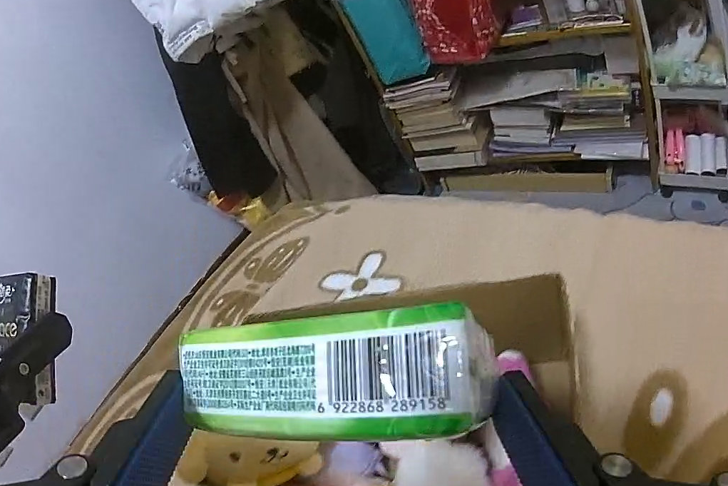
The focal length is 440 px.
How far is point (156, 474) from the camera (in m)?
0.083
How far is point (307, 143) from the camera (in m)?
1.211
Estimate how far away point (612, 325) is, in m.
0.312
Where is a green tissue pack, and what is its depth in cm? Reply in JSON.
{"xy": [411, 372], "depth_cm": 8.4}
